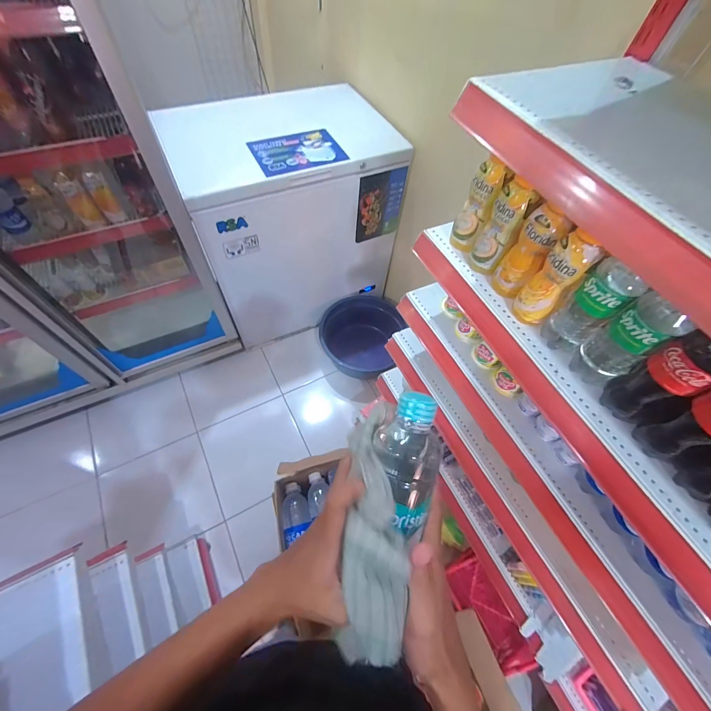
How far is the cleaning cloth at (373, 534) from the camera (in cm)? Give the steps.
Opposite edges: (387, 402), (368, 663)
True size ≈ 20.4 cm
Size in pixels = √((387 - 368)² + (663 - 402)²) = 262 px
Focal length ≈ 330 px
Depth = focal length × true size / size in pixels = 330 × 20.4 / 262 = 25.7 cm
